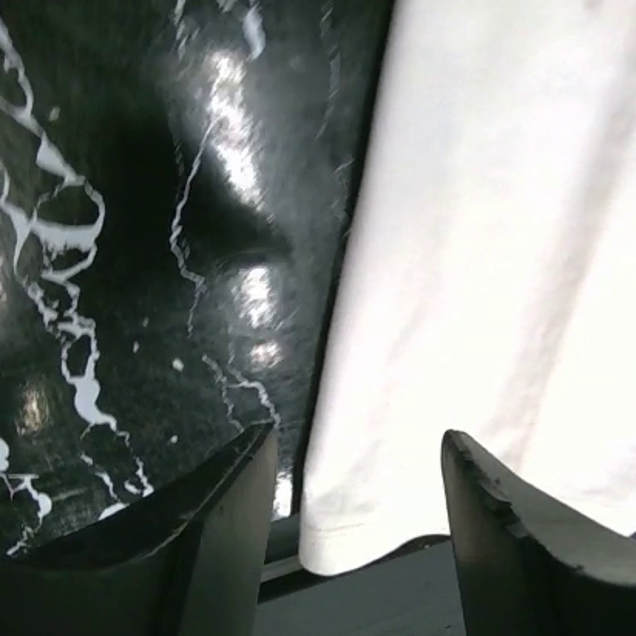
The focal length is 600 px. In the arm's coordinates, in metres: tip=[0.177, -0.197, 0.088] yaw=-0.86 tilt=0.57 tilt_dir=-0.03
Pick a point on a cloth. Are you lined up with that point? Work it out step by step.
Cloth: pixel (602, 172)
Going straight down, the gripper lands at: (273, 330)
Error right in the image ≈ 0.130 m
Error up in the image ≈ 0.050 m
Image right, in the arm's axes = (cos(yaw), sin(yaw)) = (cos(-0.86), sin(-0.86)) = (0.652, -0.758)
Image up, in the arm's axes = (-sin(yaw), cos(yaw)) = (0.758, 0.652)
Move = error right · image right + error up · image up = 0.130 · (0.652, -0.758) + 0.050 · (0.758, 0.652) = (0.123, -0.066) m
New position = tip + move = (0.177, -0.197) + (0.123, -0.066) = (0.300, -0.263) m
Length of the move = √(0.123² + (-0.066)²) = 0.140 m
Lined up (within 0.02 m)? 0.140 ≥ 0.02, so no
